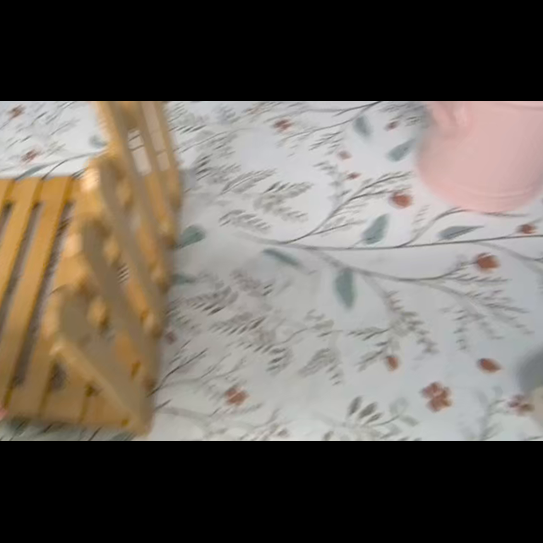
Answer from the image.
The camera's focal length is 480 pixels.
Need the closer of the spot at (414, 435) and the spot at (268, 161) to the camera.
The spot at (414, 435).

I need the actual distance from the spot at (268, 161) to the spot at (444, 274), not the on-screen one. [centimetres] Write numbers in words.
Seventeen centimetres.

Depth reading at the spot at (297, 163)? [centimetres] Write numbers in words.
Forty-four centimetres.

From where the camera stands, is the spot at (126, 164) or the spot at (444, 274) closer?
The spot at (126, 164).

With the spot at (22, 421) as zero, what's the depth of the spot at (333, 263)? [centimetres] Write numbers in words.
Seven centimetres.

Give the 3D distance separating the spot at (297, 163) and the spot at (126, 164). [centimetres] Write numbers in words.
Twenty centimetres.

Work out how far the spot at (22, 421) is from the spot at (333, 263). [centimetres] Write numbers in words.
Twenty-six centimetres.

